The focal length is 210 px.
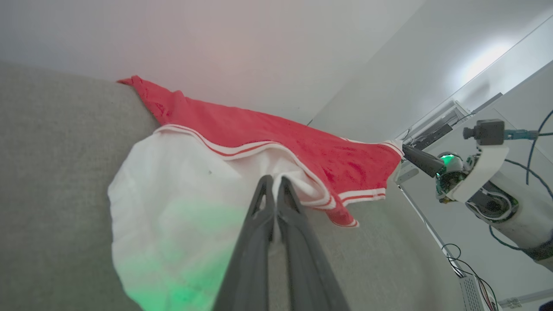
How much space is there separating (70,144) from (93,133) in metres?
0.024

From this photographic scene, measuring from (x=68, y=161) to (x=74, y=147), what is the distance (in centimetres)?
1.8

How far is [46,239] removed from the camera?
0.140 m

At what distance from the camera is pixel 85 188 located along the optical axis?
0.177m

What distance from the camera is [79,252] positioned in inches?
5.75

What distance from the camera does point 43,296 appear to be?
12.1 centimetres

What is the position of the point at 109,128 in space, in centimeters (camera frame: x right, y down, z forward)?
(-18.0, -2.4, 22.8)

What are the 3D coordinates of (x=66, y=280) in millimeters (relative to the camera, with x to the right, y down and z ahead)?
(-137, 86, 133)

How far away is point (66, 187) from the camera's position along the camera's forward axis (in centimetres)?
16.9

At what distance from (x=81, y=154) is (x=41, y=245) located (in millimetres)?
87

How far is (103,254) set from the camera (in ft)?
0.504

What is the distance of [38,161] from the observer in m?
0.169

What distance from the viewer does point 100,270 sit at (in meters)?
0.147

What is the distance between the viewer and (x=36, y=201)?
15.1cm

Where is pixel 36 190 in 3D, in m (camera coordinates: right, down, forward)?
(-0.184, 0.031, 0.155)
